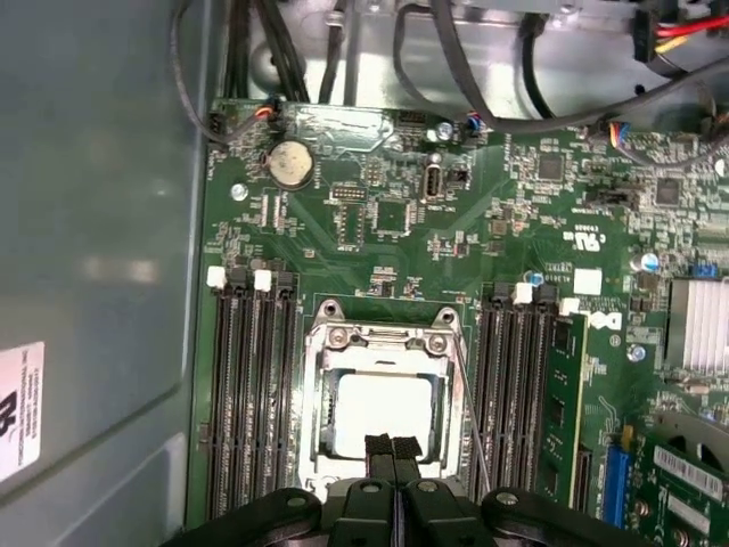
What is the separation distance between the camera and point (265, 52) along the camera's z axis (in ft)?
0.74

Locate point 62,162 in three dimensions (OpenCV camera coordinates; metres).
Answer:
(-0.078, -0.030, 0.116)

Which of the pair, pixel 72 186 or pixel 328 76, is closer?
pixel 72 186

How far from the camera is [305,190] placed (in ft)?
0.70

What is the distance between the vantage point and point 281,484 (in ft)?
0.70

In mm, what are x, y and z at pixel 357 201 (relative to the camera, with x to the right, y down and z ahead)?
(-3, -37, 213)

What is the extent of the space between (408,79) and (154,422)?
0.20 metres

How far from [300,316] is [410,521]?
12.1 cm

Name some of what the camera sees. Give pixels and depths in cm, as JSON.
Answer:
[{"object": "cpu cover", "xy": [382, 339], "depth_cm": 20.9}, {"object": "coin battery", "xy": [288, 163], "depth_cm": 20.6}, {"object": "green circuit board", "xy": [377, 215], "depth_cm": 21.3}, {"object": "thin locking lever", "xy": [480, 451], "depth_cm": 21.4}]

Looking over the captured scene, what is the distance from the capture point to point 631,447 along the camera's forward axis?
0.20 meters

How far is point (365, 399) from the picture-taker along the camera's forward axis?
20.6 cm

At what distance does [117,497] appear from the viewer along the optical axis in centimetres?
15.9

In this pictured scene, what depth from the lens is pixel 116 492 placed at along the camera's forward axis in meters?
0.16

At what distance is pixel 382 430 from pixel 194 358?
3.71 inches

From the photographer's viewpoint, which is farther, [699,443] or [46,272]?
[699,443]

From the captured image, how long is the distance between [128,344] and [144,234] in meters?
0.04

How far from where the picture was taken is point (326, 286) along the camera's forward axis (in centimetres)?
21.3

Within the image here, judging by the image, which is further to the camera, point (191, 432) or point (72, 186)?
point (191, 432)
